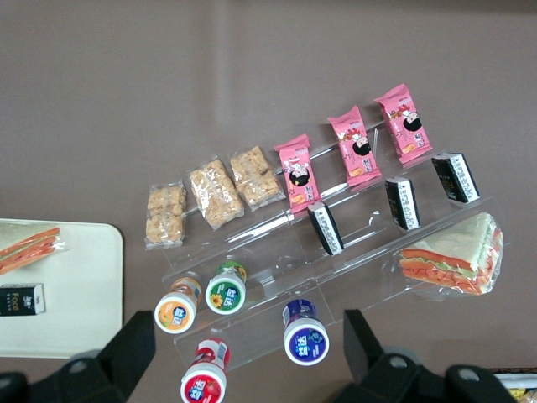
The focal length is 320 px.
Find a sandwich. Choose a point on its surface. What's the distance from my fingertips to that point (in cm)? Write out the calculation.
Where the fingertips would meet: at (251, 313), depth ~ 15.5 cm
Sandwich: at (459, 258), depth ~ 38.5 cm
Forward = object depth - fingertip depth = 38.5 - 15.5 = 23.0 cm
Right of the fingertips ~ 23.4 cm
Down from the fingertips ~ 1.4 cm
Straight-line distance = sqrt(forward**2 + right**2 + down**2) = sqrt(23.0**2 + 23.4**2 + 1.4**2) = 32.8 cm
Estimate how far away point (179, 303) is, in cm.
45.0
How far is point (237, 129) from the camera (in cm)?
59.5
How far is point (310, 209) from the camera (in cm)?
48.6
